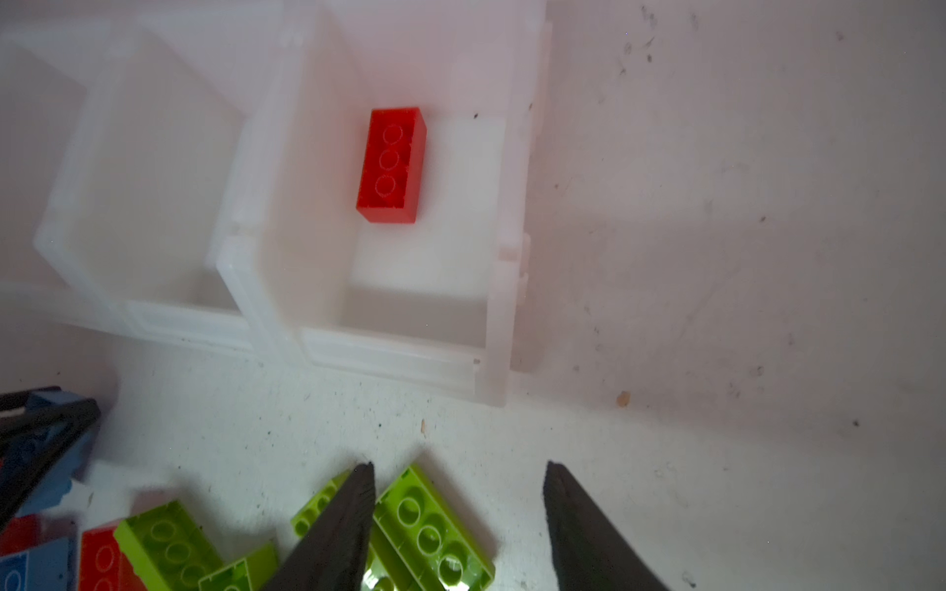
<question>Suppose something hits the lime green lego @ 165,546 on the side opposite the green brick @ 441,555. Does the lime green lego @ 165,546 move right or left in the image?
(a) right
(b) left</question>
<answer>(a) right</answer>
<question>Relative to the lime green lego @ 165,546, is steering to the right a move away from or toward it?
(a) away from
(b) toward</question>
<answer>(a) away from</answer>
